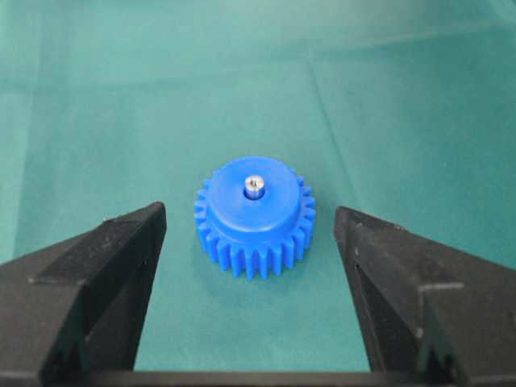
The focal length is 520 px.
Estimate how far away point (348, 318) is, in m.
0.325
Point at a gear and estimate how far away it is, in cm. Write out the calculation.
Position in the image: (255, 209)
Opposite edges: (196, 220), (315, 214)
Size in the image = √((315 - 196)² + (220 - 214)²) = 119 px
True size ≈ 7.7 cm
Distance = focal length · true size / size in the image = 520 · 7.7 / 119 = 33.6 cm
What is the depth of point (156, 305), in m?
0.333
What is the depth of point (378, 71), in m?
0.453
